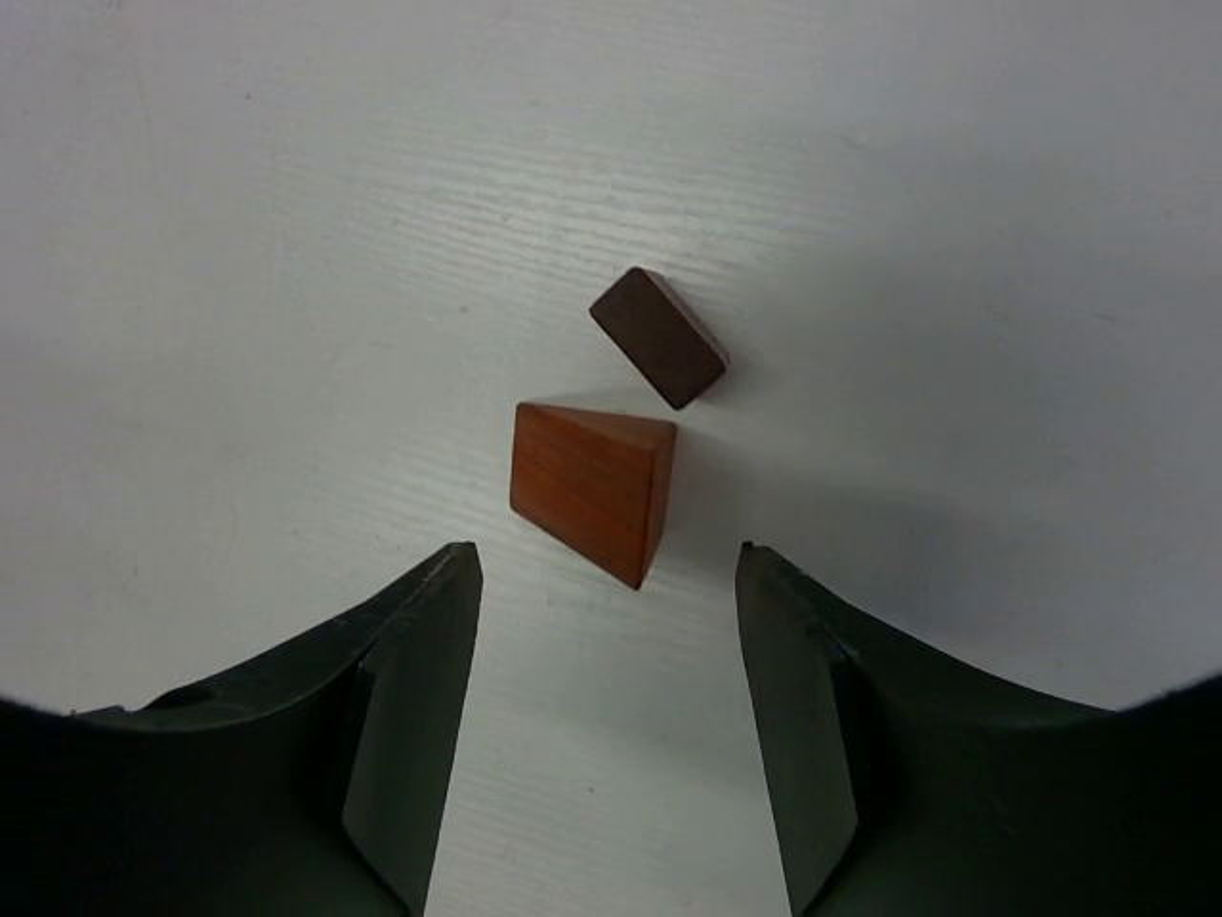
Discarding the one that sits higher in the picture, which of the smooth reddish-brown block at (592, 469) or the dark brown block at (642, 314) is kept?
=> the smooth reddish-brown block
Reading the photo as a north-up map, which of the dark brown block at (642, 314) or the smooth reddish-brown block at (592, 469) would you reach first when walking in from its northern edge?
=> the dark brown block
